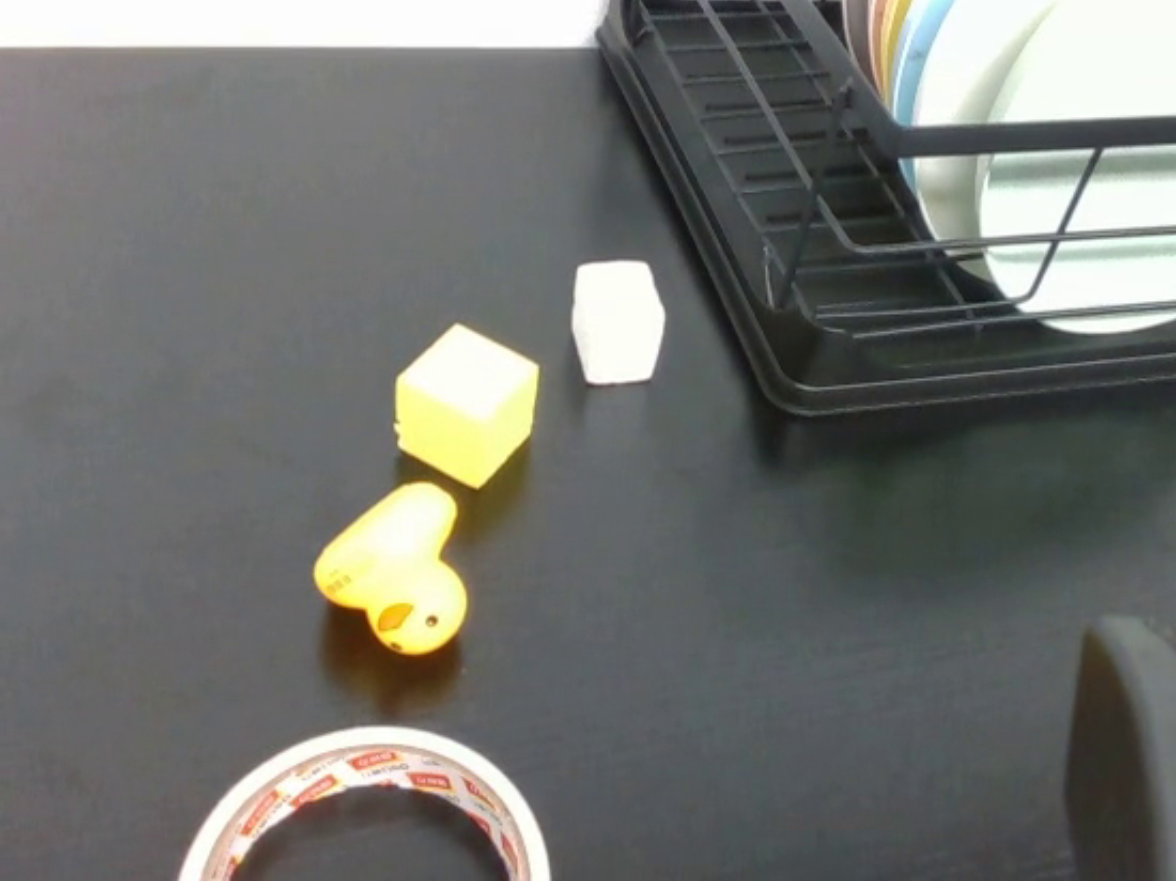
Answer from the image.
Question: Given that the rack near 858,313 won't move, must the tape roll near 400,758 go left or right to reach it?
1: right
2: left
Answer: 1

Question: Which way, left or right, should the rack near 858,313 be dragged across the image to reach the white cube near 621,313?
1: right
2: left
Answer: 2

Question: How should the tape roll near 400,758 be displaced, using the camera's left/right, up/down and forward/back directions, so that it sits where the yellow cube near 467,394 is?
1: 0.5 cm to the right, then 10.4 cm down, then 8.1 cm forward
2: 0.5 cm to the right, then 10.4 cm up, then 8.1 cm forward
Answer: 2

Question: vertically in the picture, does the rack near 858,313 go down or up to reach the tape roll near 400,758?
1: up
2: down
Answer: 2

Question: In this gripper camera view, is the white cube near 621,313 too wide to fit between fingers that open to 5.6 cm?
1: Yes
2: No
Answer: 2

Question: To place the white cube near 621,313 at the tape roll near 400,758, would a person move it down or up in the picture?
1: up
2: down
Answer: 2

